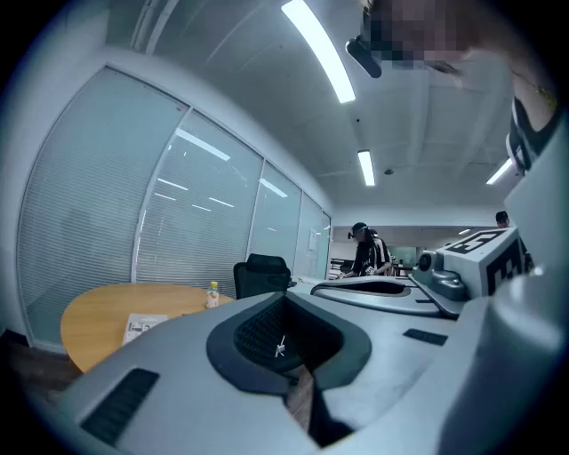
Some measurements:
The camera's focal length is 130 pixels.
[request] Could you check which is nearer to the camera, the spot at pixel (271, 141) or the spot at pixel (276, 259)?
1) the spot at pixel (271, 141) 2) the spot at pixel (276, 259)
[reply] 2
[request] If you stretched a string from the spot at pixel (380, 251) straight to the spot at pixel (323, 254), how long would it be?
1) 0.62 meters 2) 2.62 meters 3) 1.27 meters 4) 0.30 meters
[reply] 2
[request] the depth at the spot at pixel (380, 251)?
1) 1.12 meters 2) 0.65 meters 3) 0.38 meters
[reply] 1
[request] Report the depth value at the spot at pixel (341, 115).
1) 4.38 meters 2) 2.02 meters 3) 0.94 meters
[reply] 2
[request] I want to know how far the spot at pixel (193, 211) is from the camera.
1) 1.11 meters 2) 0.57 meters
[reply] 1
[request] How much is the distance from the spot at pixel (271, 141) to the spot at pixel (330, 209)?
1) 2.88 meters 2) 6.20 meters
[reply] 1
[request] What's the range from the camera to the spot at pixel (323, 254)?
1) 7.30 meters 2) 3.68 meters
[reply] 2
